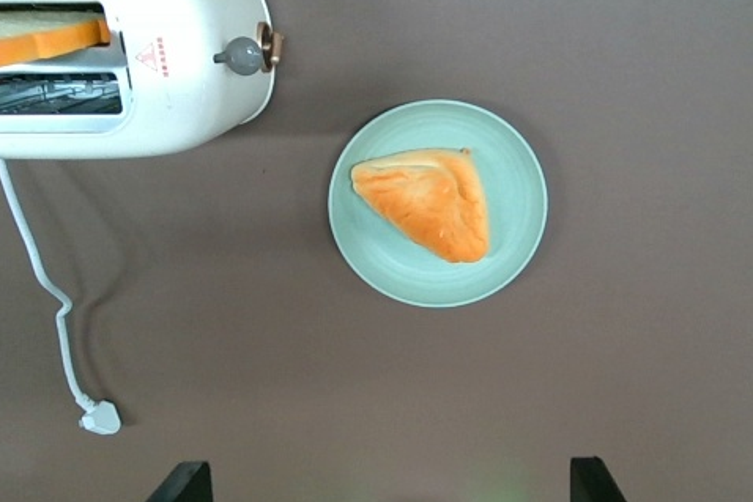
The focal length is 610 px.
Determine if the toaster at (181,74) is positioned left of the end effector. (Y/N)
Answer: Y
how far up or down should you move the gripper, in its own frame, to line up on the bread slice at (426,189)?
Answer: up 5.3 cm
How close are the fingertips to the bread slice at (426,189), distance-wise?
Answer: 38.1 cm
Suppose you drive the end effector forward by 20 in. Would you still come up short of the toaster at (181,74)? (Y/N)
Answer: N
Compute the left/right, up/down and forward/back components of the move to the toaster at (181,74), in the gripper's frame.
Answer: left 14.9 cm / up 13.0 cm / forward 23.9 cm
